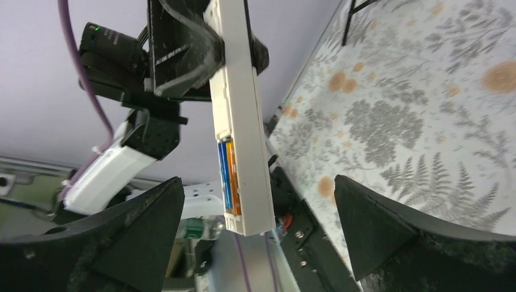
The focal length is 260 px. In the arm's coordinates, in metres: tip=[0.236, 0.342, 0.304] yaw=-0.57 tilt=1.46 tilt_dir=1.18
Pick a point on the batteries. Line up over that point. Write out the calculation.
Batteries: pixel (228, 176)
Going straight down, the gripper lands at: (260, 181)
Error right in the picture ~ -0.017 m
Error up in the picture ~ 0.006 m
Picture right, in the arm's axes = (cos(yaw), sin(yaw)) = (cos(-0.57), sin(-0.57)) = (0.842, -0.540)
Picture up, in the arm's axes = (-sin(yaw), cos(yaw)) = (0.540, 0.842)
Move = error right * picture right + error up * picture up = -0.017 * (0.842, -0.540) + 0.006 * (0.540, 0.842) = (-0.011, 0.014) m
Goal = tip + move = (0.236, 0.342) + (-0.011, 0.014) = (0.225, 0.356) m
Length of the move = sqrt((-0.011)**2 + 0.014**2) = 0.018 m
Lined up already (within 0.02 m)? 0.018 < 0.02, so yes
